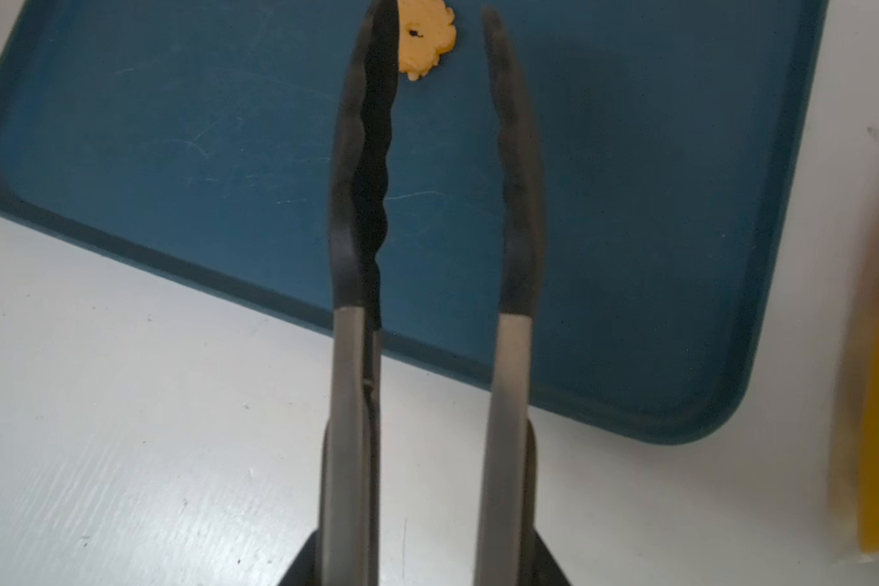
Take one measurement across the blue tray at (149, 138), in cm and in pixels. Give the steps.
True span ~ 39.3 cm
Opposite edges: (11, 34), (787, 193)
Span in pixels = sqrt((787 - 11)**2 + (193 - 34)**2) = 792 px
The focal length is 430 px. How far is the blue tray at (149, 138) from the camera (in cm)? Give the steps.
Distance = focal length * true span / span in pixels = 430 * 39.3 / 792 = 21.3 cm
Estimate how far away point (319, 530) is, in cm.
7.5
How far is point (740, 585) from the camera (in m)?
0.176
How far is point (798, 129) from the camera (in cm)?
19.5
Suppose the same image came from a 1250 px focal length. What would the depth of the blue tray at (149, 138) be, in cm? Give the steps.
Distance = focal length * true span / span in pixels = 1250 * 39.3 / 792 = 62.0 cm
